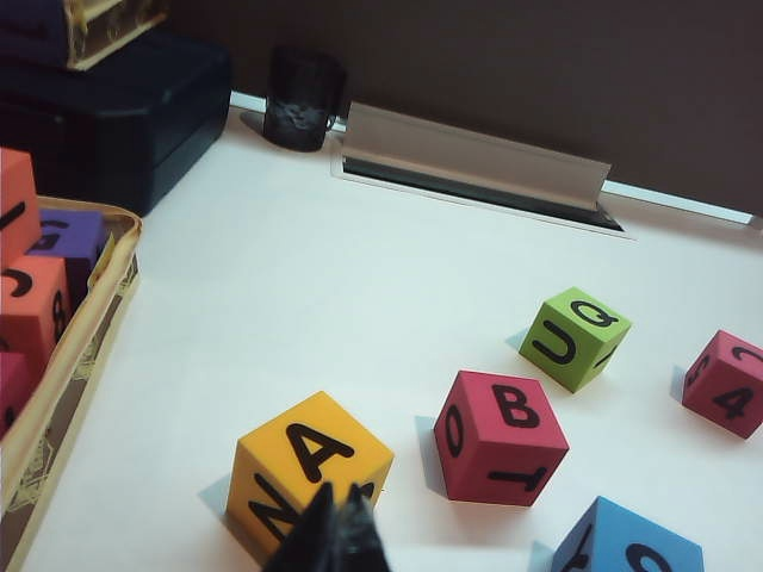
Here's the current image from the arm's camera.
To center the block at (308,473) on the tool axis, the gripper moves 1.0 inches to the left and 3.9 inches down.
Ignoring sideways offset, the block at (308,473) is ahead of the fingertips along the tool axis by 3.7 inches.
